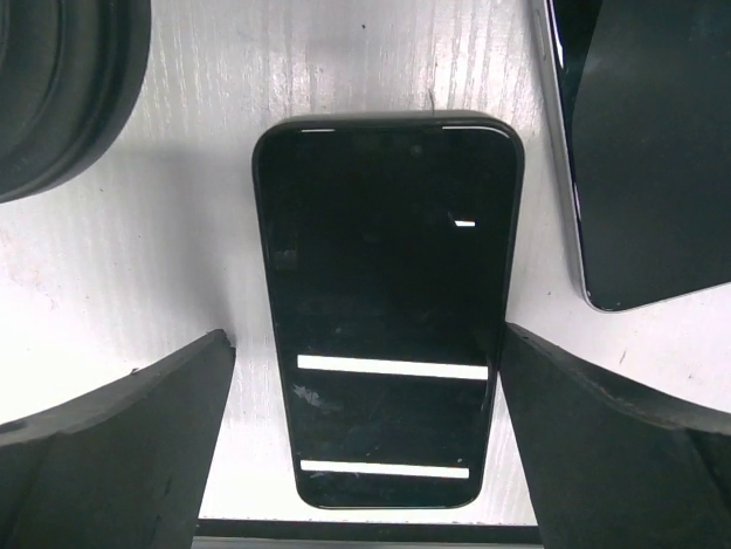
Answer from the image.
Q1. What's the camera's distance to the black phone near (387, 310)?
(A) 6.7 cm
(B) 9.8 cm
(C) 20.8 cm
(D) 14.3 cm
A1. (D)

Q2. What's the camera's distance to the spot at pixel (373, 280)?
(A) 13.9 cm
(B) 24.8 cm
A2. (A)

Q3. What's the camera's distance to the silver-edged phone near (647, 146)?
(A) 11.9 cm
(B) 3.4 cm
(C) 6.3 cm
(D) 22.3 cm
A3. (A)

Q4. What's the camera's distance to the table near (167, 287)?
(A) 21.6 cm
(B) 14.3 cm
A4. (B)

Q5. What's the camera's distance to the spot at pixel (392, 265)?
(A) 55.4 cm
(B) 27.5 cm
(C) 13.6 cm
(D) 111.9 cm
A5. (C)

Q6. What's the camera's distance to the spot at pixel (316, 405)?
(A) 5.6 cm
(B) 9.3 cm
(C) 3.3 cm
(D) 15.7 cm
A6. (D)

